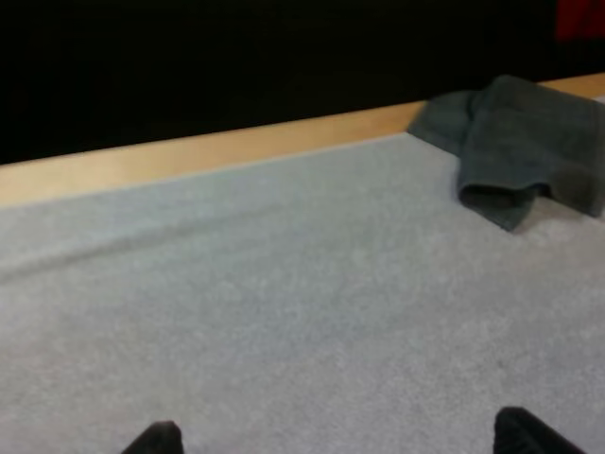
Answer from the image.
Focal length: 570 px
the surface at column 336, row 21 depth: 29.0 inches.
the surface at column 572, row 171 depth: 23.9 inches.
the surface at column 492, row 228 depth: 22.0 inches.
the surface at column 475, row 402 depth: 17.7 inches.
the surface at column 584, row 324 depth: 19.8 inches.
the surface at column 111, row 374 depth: 17.1 inches.
